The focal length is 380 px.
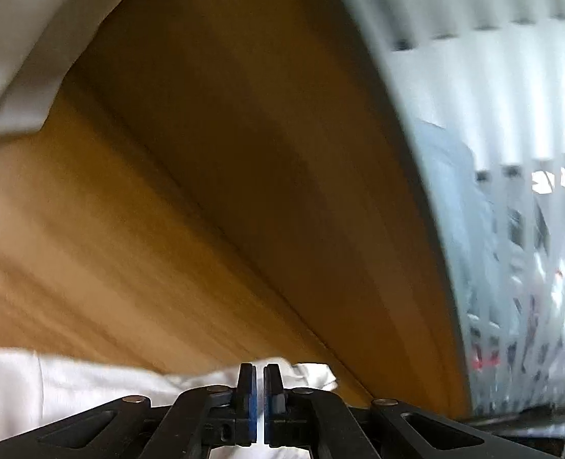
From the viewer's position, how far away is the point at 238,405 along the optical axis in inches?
3.27

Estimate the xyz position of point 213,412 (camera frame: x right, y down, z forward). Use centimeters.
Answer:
(-1.5, 4.0, 7.7)

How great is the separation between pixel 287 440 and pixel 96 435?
1.74 inches

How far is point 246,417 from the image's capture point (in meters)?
0.08

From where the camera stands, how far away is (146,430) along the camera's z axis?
6.9 centimetres

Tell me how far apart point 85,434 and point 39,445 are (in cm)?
1.1

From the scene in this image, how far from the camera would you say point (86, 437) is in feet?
0.20

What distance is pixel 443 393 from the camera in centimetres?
41.0

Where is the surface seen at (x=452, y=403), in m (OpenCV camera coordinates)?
(0.226, 0.221, 0.426)

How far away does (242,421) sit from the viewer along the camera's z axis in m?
0.08

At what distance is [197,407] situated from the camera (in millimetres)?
74

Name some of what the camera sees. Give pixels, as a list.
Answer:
- upright wooden panel (265,139)
- white garment (71,384)
- wooden table (71,251)

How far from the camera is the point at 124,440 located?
0.06 m
